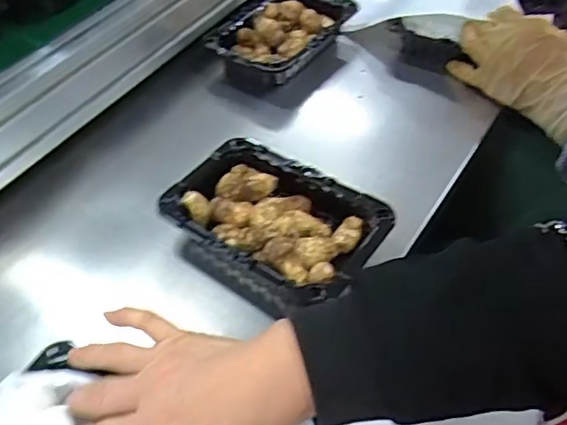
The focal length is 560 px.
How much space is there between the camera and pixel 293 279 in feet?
1.515

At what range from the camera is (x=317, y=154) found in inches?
23.97

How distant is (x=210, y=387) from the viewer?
32.8cm

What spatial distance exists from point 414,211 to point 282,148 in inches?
6.21

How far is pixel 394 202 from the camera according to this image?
561 mm

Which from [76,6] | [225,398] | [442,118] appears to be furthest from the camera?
[442,118]

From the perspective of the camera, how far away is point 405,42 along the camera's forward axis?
2.298 feet

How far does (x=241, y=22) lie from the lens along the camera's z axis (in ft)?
2.351

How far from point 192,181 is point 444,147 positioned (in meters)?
0.281

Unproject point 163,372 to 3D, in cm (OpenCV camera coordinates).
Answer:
(-7.4, 9.8, 34.2)

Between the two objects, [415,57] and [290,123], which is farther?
[415,57]

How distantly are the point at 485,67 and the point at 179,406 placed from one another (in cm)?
49.8

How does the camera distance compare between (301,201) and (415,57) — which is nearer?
(301,201)

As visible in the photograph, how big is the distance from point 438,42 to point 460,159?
0.166 metres

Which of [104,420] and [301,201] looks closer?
[104,420]

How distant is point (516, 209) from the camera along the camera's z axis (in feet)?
2.080

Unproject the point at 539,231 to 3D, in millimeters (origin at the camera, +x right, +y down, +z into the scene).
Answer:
(152, 11, 347)

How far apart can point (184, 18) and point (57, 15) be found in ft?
0.508

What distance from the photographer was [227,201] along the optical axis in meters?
0.515

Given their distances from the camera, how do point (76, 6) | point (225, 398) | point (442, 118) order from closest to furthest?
1. point (225, 398)
2. point (76, 6)
3. point (442, 118)

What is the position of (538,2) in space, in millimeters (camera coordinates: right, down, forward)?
(317, -263, 715)

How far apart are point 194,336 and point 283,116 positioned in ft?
1.125

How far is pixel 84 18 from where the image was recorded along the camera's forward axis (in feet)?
1.950
